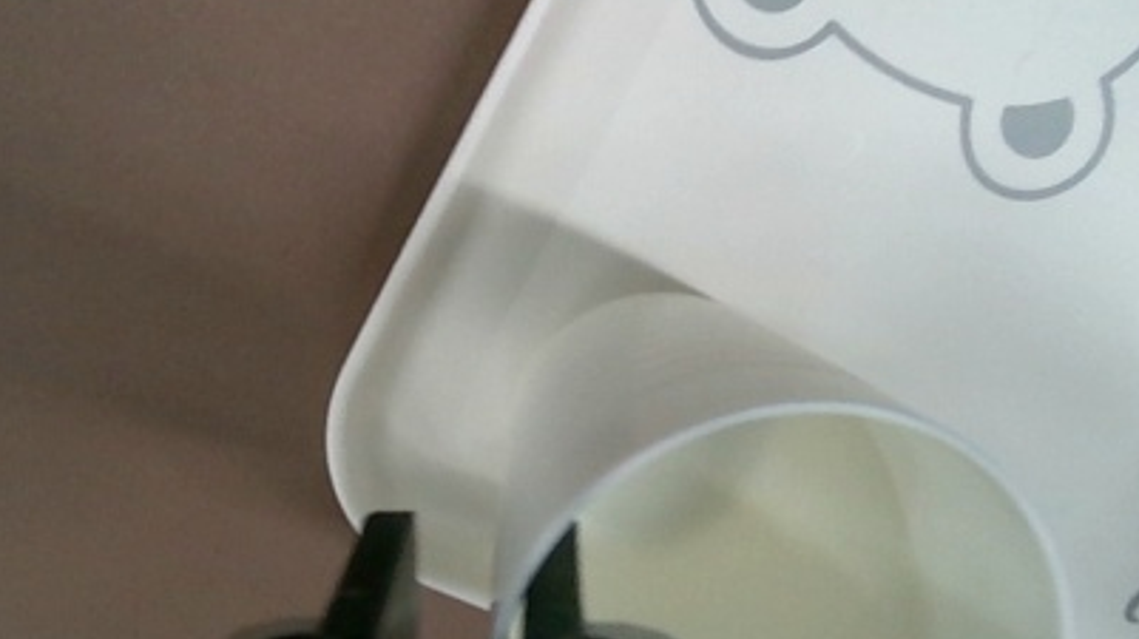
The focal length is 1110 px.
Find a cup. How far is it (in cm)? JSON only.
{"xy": [765, 509], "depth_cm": 21.6}
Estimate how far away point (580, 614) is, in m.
0.136
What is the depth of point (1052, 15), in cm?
20.9
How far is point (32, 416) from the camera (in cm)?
20.8
